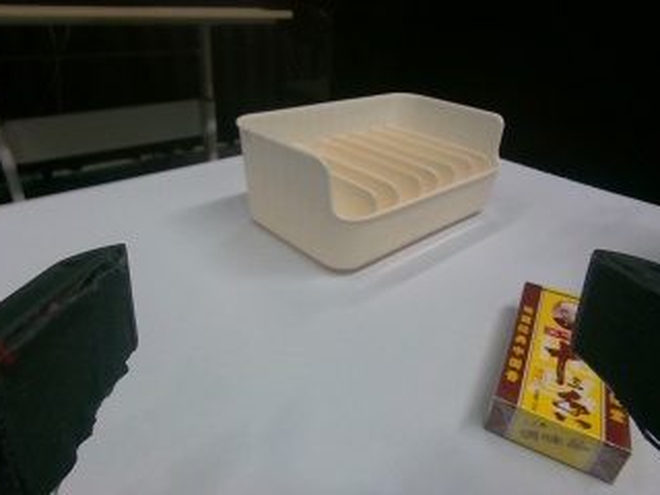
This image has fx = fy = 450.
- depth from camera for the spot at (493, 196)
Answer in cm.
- 50.1 centimeters.
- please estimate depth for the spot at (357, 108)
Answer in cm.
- 46.2 centimeters.
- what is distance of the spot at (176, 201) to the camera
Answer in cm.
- 44.1 centimeters.
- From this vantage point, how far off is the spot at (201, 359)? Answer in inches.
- 10.1 inches.
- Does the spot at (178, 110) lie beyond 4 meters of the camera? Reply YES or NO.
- NO.
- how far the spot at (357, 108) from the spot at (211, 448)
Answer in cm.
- 35.8 centimeters.
